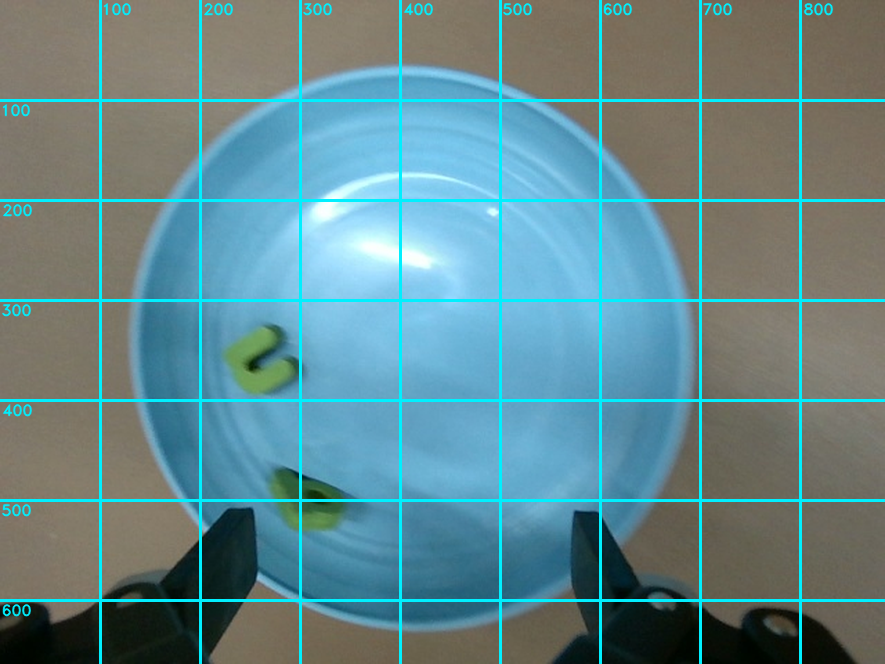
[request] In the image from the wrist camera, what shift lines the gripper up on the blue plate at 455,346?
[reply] right 0.014 m and up 0.055 m
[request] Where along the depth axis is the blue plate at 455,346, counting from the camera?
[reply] 0.205 m
